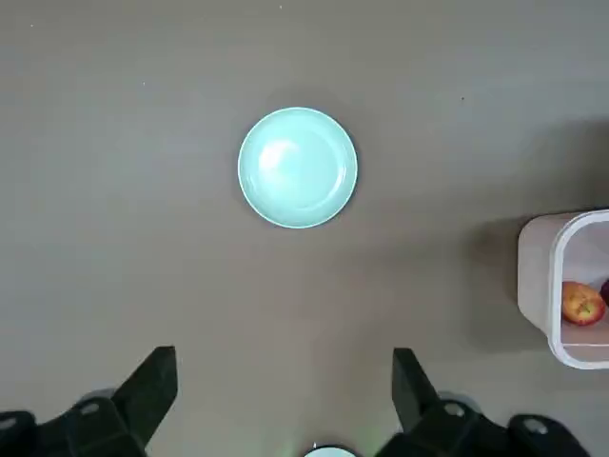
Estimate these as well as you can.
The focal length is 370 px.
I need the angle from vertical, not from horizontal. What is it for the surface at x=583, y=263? About 89 deg
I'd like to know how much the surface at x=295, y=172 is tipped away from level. About 1 deg
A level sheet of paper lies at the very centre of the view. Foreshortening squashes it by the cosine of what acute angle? About 9 deg
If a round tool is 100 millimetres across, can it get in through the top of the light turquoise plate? Yes
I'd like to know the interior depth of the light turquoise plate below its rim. About 19 millimetres
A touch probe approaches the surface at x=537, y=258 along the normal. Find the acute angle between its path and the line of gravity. About 80 deg
